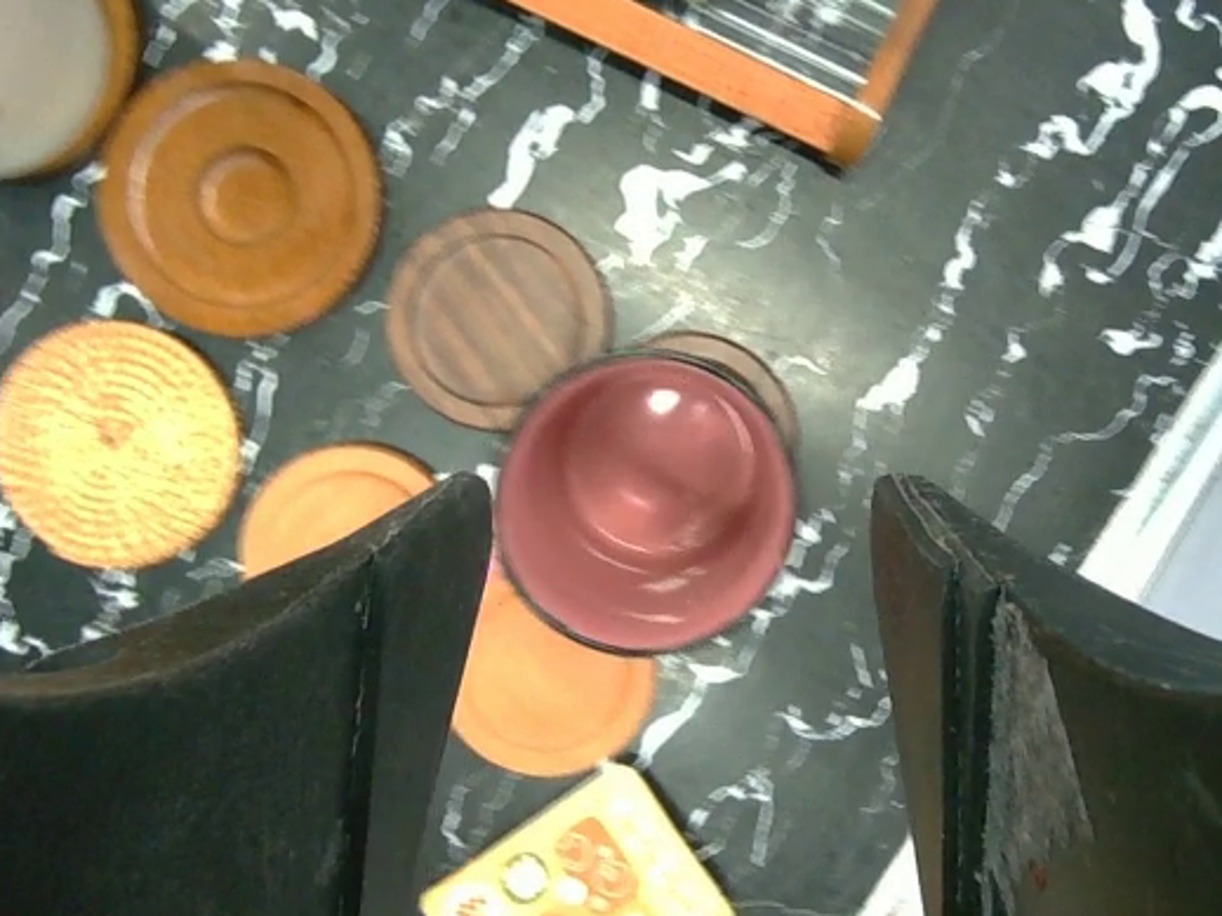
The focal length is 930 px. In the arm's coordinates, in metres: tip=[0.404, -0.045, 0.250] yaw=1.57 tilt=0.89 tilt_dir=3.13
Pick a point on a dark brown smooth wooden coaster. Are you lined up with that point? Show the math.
Dark brown smooth wooden coaster: at (500, 304)
Spot straight below the gripper: (685, 432)
Gap right in the image ≈ -0.075 m
Gap up in the image ≈ 0.051 m
Image right, in the arm's axes = (cos(yaw), sin(yaw)) = (cos(1.57), sin(1.57)) = (0.001, 1.000)
Image up, in the arm's axes = (-sin(yaw), cos(yaw)) = (-1.000, 0.001)
Move = gap right × image right + gap up × image up = -0.075 × (0.001, 1.000) + 0.051 × (-1.000, 0.001) = (-0.051, -0.075) m
New position = tip + move = (0.404, -0.045) + (-0.051, -0.075) = (0.353, -0.120) m
Distance to move = √((-0.051)² + (-0.075)²) = 0.091 m
Lined up (within 0.02 m)? 0.091 ≥ 0.02, so no
